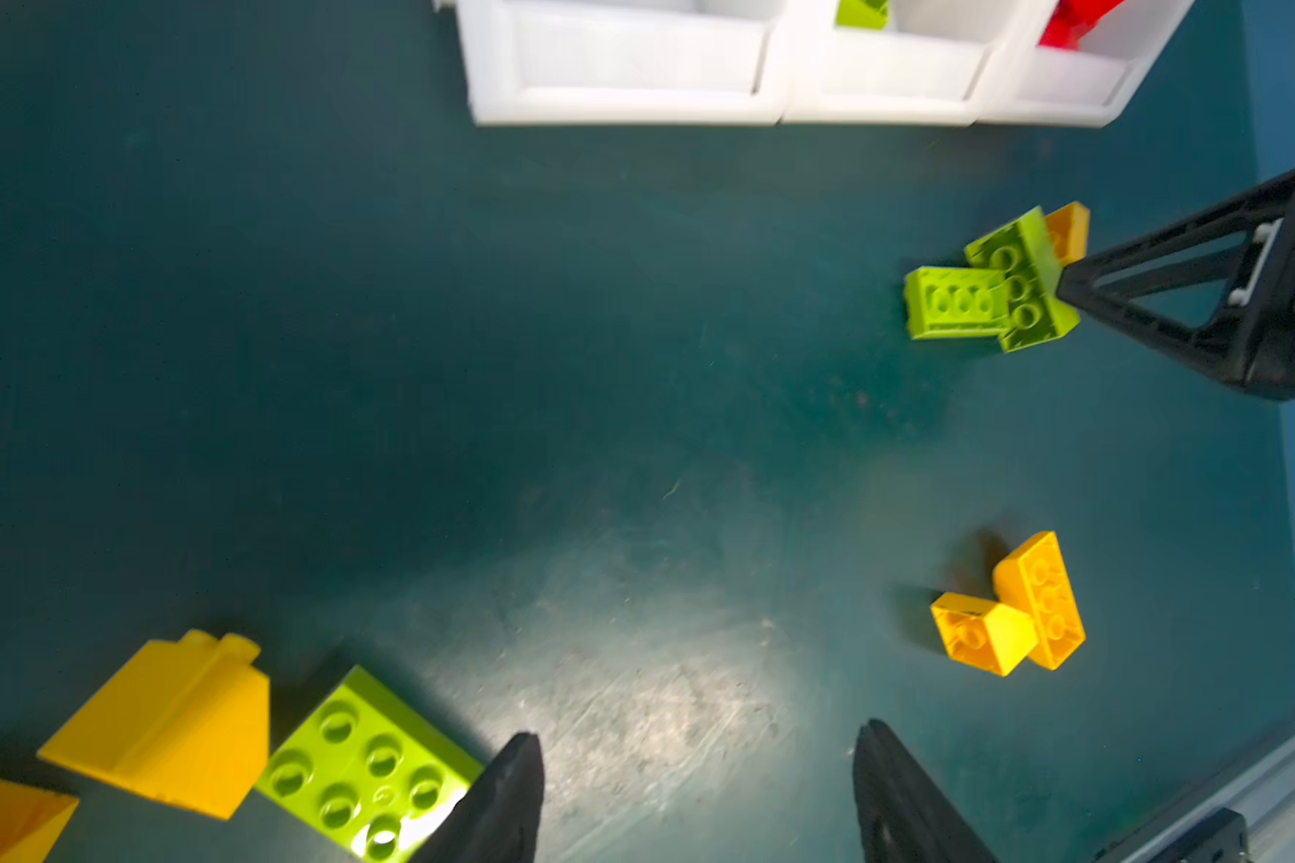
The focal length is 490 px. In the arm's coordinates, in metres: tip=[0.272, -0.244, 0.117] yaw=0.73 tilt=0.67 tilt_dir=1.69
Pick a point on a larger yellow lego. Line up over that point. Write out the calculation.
Larger yellow lego: pixel (168, 736)
Where the gripper would land: (585, 599)
Gap right in the image: about -0.106 m
Gap up in the image: about -0.014 m
Image right, in the arm's axes = (cos(yaw), sin(yaw)) = (cos(0.73), sin(0.73)) = (0.745, 0.667)
Image up, in the arm's axes = (-sin(yaw), cos(yaw)) = (-0.667, 0.745)
Move = gap right * image right + gap up * image up = -0.106 * (0.745, 0.667) + (-0.014) * (-0.667, 0.745) = (-0.070, -0.081) m
Goal = tip + move = (0.272, -0.244) + (-0.070, -0.081) = (0.202, -0.325) m
Distance to move = sqrt((-0.070)^2 + (-0.081)^2) = 0.107 m
Lined up already (within 0.02 m)? 0.107 >= 0.02, so no
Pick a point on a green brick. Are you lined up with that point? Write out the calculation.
Green brick: pixel (1016, 249)
Where the gripper would land: (585, 599)
Gap right in the image: about 0.217 m
Gap up in the image: about 0.154 m
Image right, in the arm's axes = (cos(yaw), sin(yaw)) = (cos(0.73), sin(0.73)) = (0.745, 0.667)
Image up, in the arm's axes = (-sin(yaw), cos(yaw)) = (-0.667, 0.745)
Move = gap right * image right + gap up * image up = 0.217 * (0.745, 0.667) + 0.154 * (-0.667, 0.745) = (0.059, 0.259) m
Goal = tip + move = (0.272, -0.244) + (0.059, 0.259) = (0.331, 0.015) m
Distance to move = sqrt(0.059^2 + 0.259^2) = 0.266 m
Lined up (within 0.02 m)? 0.266 >= 0.02, so no
